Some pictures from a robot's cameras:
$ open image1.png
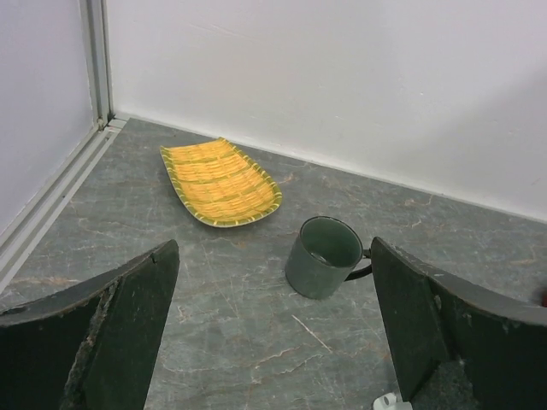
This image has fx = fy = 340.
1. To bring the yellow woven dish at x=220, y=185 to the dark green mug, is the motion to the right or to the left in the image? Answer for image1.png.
Right.
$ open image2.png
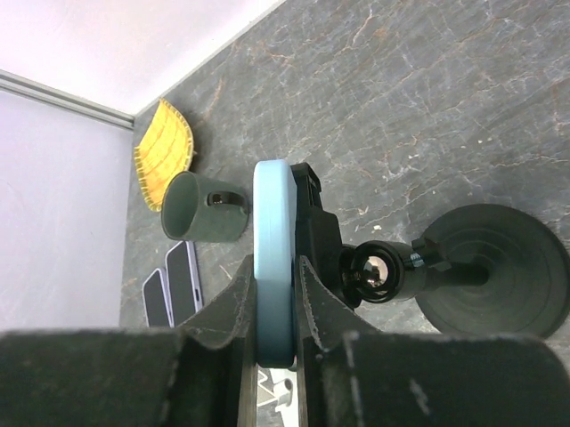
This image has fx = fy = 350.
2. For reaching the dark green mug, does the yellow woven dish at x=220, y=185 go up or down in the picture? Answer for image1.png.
Down.
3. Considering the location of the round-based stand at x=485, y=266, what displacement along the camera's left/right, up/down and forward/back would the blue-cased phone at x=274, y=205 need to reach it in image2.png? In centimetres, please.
Right by 15.6 centimeters; down by 4.3 centimeters; forward by 14.0 centimeters.
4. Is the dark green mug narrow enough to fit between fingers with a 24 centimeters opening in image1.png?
Yes.
